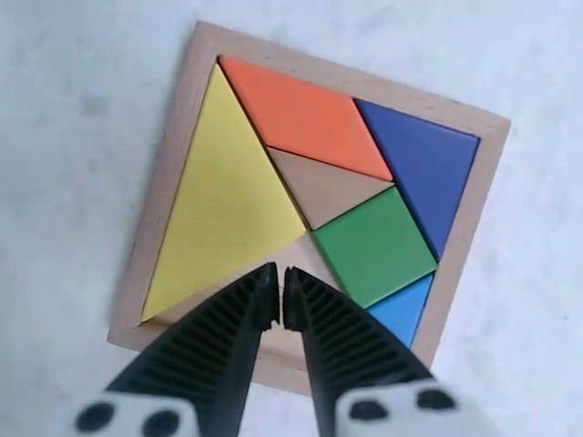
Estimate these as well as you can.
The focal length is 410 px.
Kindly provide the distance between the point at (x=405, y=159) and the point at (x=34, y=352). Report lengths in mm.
approx 161 mm

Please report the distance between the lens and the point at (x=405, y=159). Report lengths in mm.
155 mm, roughly.

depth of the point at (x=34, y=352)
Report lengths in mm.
Depth: 159 mm.

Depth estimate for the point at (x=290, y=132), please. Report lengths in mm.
152 mm, roughly.

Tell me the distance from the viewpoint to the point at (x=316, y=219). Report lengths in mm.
Roughly 154 mm.

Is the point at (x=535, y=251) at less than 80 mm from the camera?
No.

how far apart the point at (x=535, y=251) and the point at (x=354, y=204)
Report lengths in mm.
Approximately 77 mm.

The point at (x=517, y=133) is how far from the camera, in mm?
162 mm or so.

